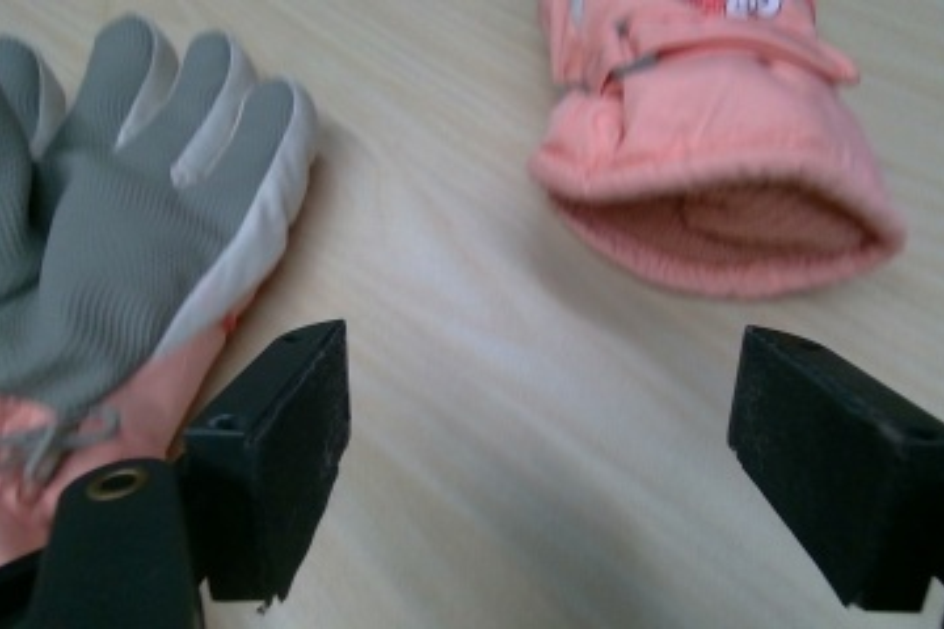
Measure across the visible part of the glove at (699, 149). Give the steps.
Real span: about 8.2 cm
Edges: (541, 149), (869, 149)
Span in pixels = 869 - 541 = 328 px
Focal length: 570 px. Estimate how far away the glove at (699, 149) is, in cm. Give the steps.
Distance = focal length * real span / span in pixels = 570 * 8.2 / 328 = 14.2 cm
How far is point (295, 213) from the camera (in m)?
0.174
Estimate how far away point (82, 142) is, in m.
0.165
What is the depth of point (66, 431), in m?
0.124
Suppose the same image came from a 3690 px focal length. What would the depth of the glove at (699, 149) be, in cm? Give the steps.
Distance = focal length * real span / span in pixels = 3690 * 8.2 / 328 = 92.2 cm
